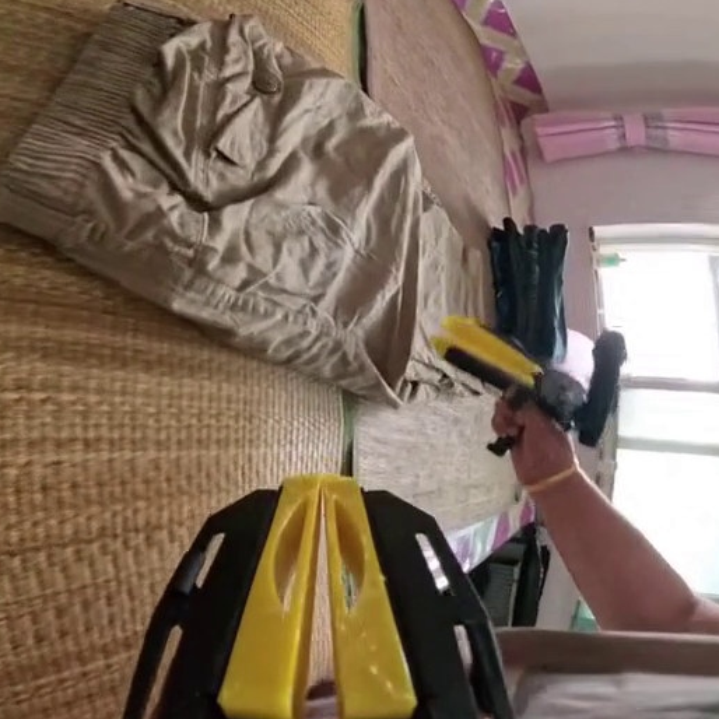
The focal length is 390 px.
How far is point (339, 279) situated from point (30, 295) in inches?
9.31

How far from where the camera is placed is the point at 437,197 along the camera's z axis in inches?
26.81

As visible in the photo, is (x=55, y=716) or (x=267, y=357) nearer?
(x=55, y=716)

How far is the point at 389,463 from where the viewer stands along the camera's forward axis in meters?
0.469

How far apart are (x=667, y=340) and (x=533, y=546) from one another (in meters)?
1.139

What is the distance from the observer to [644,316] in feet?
5.286

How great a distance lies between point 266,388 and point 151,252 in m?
0.143

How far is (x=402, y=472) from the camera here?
0.498 metres

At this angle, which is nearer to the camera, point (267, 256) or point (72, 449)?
point (72, 449)

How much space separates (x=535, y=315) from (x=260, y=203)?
80.4cm

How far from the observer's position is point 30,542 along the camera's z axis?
5.62 inches

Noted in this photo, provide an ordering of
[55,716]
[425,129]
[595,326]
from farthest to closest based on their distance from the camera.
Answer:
[595,326] → [425,129] → [55,716]

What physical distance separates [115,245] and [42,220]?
40 mm

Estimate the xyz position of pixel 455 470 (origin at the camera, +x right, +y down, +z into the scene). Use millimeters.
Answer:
(172, 189, 667)

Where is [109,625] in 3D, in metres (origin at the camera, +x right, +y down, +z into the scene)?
(-0.148, 0.147, 0.164)

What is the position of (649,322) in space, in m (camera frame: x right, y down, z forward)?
(1.332, -0.255, 1.596)

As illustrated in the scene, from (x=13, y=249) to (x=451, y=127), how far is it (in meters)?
0.913

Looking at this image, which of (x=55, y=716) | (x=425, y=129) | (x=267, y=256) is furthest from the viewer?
(x=425, y=129)

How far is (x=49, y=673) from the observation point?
0.124 m

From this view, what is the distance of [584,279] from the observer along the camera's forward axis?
5.561 ft

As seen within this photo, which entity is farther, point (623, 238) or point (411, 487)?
point (623, 238)

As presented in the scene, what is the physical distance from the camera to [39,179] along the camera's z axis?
0.142 metres

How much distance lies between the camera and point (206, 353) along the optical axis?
25.7cm
